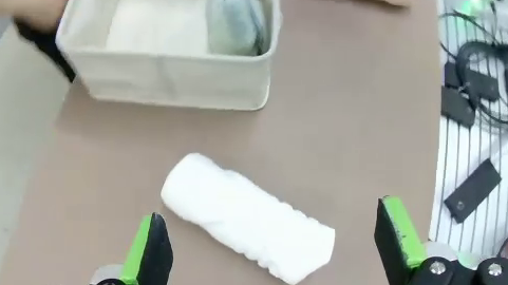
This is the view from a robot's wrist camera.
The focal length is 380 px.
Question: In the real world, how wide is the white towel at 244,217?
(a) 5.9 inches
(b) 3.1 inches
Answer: (b) 3.1 inches

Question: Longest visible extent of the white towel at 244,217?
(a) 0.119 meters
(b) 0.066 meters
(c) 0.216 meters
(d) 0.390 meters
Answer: (c) 0.216 meters

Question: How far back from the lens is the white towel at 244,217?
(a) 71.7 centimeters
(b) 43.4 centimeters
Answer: (b) 43.4 centimeters

